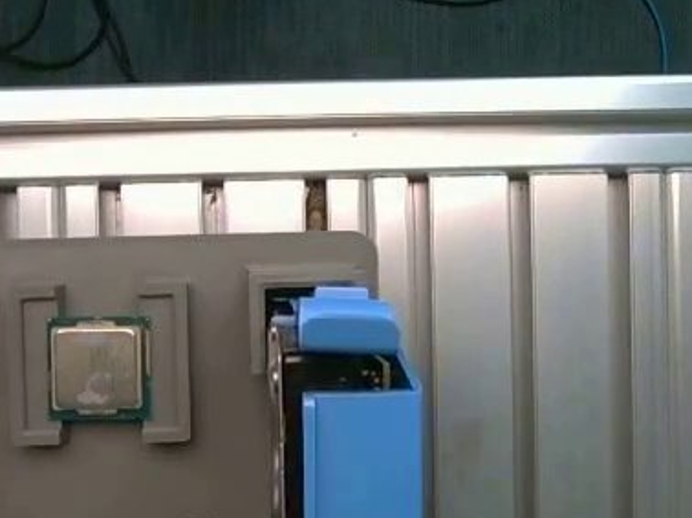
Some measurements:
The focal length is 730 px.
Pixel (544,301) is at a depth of 29.1 centimeters.
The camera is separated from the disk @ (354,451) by 12.3 centimeters.
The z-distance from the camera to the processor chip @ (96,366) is 25.5 centimeters.
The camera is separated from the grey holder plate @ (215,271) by 27.0 centimeters.
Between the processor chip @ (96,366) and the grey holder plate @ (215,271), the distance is 5.5 centimeters.
